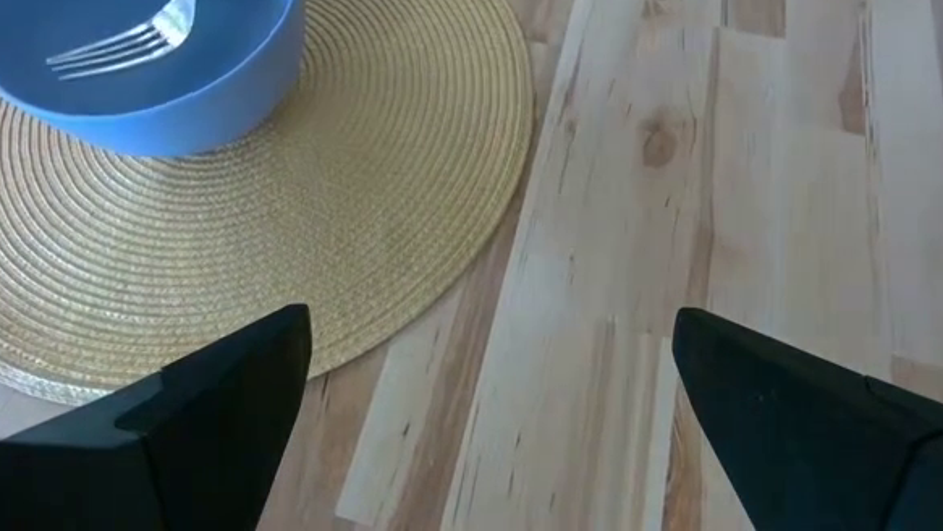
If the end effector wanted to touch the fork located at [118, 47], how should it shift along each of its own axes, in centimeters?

It's 19.9 centimeters left, 6.0 centimeters up and 21.4 centimeters forward in the gripper's frame.

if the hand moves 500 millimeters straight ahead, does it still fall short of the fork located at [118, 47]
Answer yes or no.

No.

